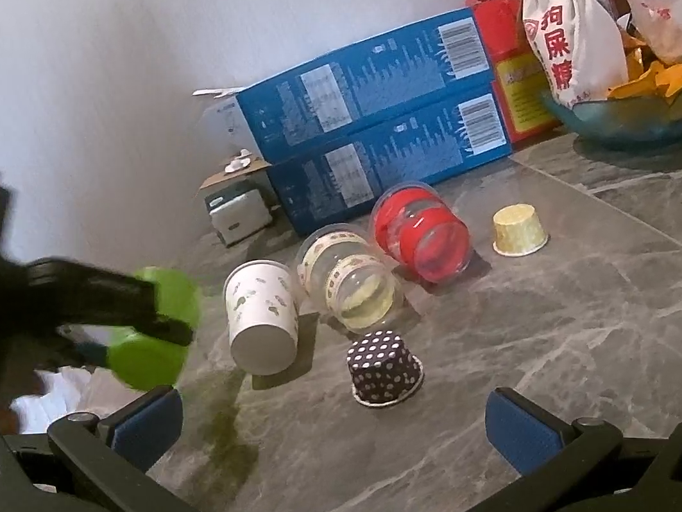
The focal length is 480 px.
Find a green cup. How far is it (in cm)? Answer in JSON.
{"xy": [146, 363], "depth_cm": 31.2}
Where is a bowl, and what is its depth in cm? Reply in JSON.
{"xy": [648, 119], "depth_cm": 37.3}
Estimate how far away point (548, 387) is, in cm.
24.5
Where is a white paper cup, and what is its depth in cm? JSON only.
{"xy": [260, 302], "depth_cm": 36.1}
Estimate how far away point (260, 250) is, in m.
0.638
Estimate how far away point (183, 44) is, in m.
0.713
